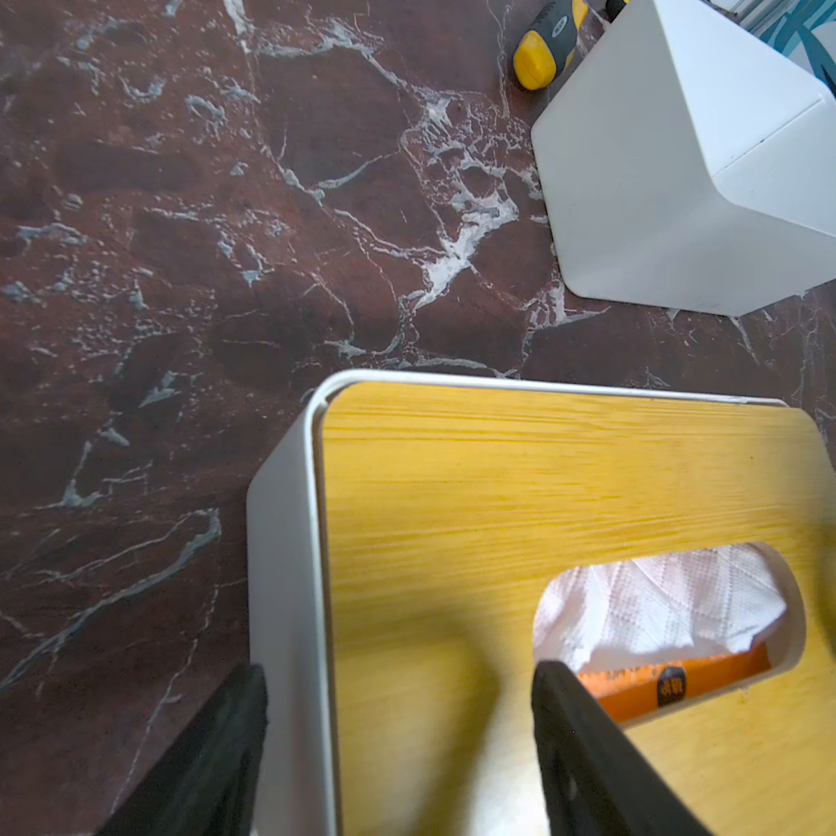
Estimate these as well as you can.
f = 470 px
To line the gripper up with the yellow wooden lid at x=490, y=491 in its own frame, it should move 2.2 centimeters right and 2.2 centimeters up.
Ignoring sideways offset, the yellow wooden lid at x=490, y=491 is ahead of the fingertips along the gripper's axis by 3.1 centimeters.
